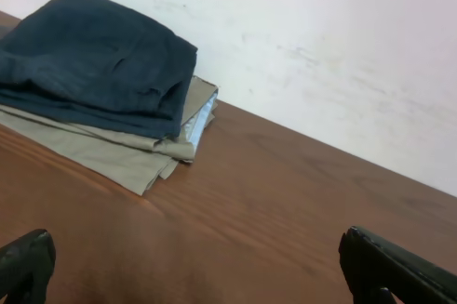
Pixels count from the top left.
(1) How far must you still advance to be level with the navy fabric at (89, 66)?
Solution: 0.339 m
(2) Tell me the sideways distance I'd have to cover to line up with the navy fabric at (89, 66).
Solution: left: 0.148 m
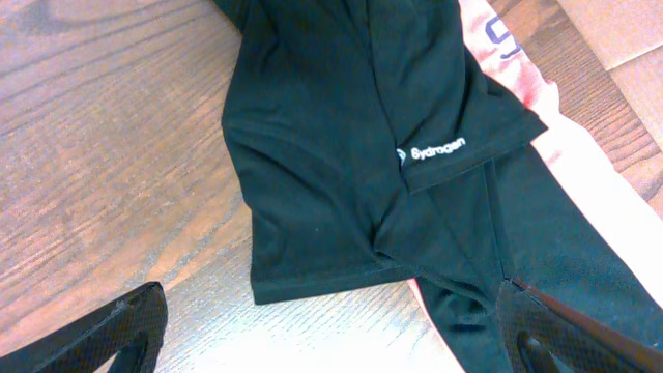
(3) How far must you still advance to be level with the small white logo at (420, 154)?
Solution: 0.215 m
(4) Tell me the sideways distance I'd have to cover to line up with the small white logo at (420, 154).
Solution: right: 0.081 m
